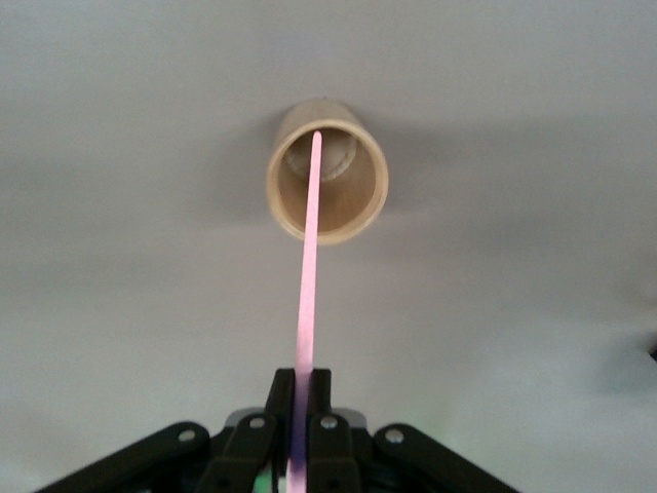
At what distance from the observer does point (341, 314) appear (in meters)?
0.459

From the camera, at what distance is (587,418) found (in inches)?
22.49

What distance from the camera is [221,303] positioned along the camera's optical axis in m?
0.443

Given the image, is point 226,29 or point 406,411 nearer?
point 226,29

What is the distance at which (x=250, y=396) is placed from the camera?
1.674 ft

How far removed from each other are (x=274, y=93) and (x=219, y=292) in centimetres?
21.6

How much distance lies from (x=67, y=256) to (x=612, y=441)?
779 mm

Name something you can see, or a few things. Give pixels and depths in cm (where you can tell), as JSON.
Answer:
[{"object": "tan cup", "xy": [330, 185], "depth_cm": 36.2}, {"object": "chopstick", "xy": [308, 267]}]

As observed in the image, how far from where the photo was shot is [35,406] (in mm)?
494

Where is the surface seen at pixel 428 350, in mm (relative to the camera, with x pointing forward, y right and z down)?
(493, 121, 127)

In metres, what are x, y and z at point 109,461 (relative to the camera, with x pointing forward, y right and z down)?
(0.100, -0.056, 0.054)

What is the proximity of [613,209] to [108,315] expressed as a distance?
562 millimetres

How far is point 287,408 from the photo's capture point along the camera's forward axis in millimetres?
130

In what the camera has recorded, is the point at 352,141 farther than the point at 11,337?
No

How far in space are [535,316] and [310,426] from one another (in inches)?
17.45

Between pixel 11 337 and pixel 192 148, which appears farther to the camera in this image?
pixel 11 337

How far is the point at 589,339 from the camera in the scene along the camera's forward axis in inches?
19.73

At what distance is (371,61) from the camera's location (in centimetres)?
34.0
